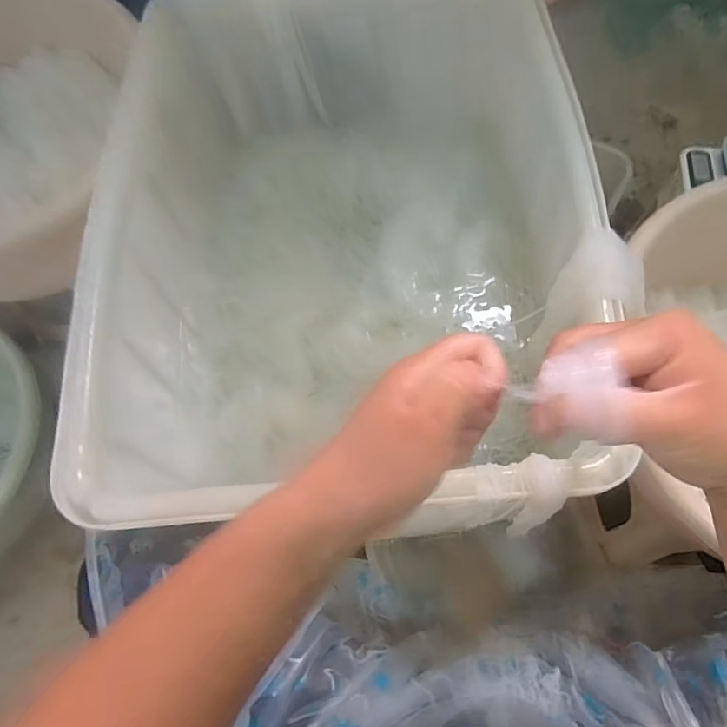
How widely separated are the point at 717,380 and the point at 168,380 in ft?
1.953

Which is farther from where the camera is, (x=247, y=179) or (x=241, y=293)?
(x=247, y=179)

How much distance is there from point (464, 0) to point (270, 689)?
86.1 cm

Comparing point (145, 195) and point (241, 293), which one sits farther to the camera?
point (241, 293)

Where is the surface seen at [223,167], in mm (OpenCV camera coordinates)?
(-214, -304, 896)

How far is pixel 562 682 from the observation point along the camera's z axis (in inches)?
17.80

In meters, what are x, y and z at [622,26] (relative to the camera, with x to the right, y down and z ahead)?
(0.719, -0.920, 1.476)

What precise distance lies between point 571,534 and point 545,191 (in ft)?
1.652

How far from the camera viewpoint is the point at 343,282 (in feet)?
2.471

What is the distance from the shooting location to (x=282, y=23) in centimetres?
76.9

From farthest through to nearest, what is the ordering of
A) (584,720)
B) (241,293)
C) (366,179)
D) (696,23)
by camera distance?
(696,23) > (366,179) > (241,293) > (584,720)

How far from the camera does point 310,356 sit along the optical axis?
69.9 cm

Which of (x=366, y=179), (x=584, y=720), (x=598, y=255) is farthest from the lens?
(x=366, y=179)

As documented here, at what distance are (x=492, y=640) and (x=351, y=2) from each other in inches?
32.54

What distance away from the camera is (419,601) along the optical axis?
2.564 feet

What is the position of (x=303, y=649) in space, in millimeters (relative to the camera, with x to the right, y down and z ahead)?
(-51, 248, 440)

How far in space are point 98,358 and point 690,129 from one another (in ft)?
4.765

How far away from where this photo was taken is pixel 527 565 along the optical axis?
0.793 meters

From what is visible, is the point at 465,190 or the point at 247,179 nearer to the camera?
the point at 465,190

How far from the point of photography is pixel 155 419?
0.607 metres

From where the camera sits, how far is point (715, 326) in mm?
645

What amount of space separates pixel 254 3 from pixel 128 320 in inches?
18.00

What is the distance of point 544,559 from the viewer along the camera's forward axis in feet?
2.585
